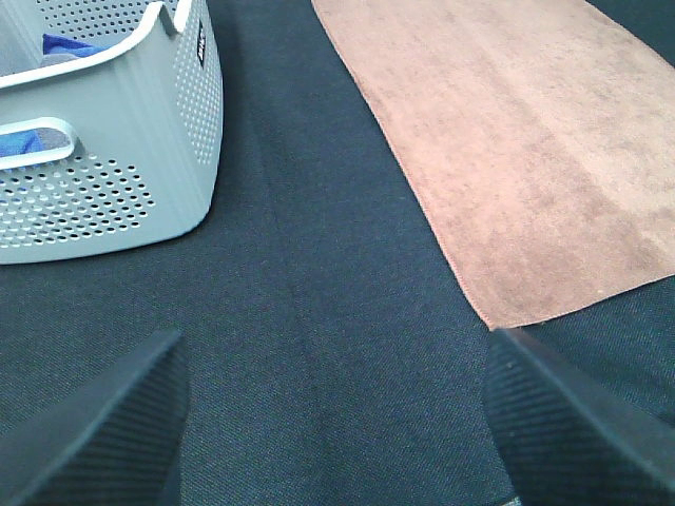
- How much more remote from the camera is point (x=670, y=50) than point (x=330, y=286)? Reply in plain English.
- Subtracting the depth of point (x=330, y=286) from that of point (x=670, y=50) gives 0.165 m.
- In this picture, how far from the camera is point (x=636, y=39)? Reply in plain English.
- The distance from the camera to point (x=636, y=39) comes out to 0.608 m.
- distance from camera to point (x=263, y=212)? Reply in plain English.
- From the lens, point (x=263, y=212) is about 0.486 m away.
